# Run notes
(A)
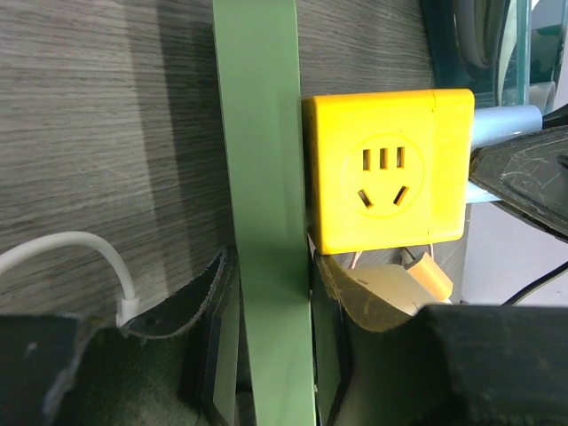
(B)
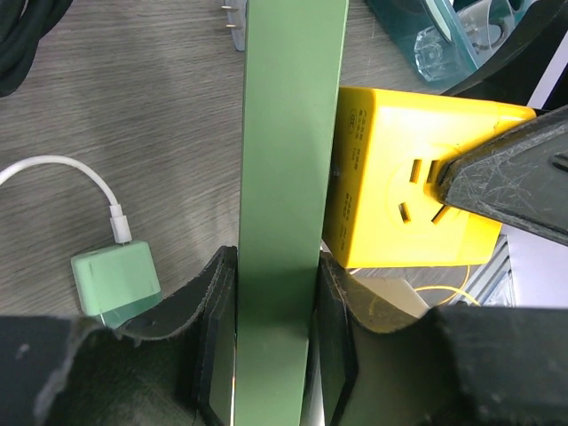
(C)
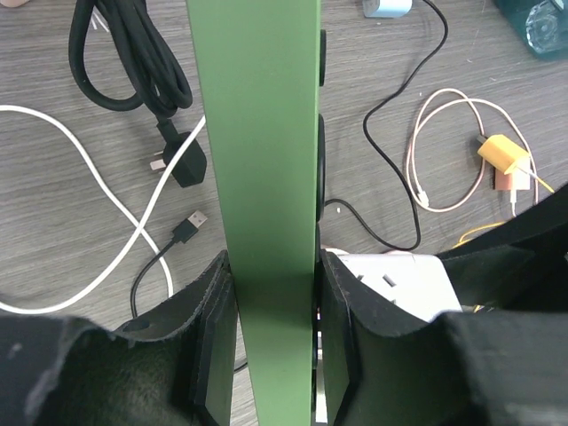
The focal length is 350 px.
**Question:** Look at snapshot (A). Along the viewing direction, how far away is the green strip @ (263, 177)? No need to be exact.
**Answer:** 0.13m.

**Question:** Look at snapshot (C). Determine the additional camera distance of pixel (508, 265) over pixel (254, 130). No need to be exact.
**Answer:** 0.09m.

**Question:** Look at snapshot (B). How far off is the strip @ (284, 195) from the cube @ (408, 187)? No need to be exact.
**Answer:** 0.04m.

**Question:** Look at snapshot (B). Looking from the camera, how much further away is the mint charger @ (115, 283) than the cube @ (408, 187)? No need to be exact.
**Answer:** 0.08m.

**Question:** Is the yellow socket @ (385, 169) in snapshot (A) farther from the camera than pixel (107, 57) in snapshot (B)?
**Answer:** No.

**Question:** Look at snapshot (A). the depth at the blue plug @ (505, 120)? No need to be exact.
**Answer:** 0.15m.

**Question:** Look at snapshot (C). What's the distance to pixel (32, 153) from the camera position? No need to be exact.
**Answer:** 0.25m.

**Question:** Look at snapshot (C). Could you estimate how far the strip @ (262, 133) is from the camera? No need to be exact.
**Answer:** 0.10m.

